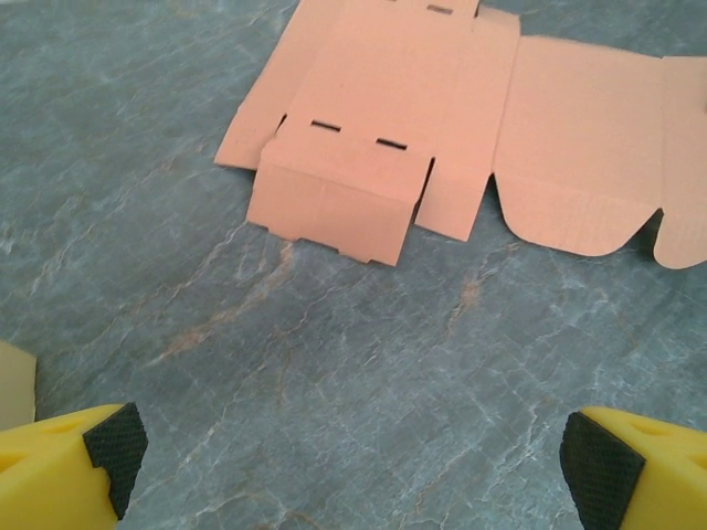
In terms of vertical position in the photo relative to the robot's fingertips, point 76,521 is further down.
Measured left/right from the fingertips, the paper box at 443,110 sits 6 cm right.
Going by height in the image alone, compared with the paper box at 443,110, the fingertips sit lower.
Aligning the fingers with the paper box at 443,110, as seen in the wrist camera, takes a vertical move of 4 cm up.
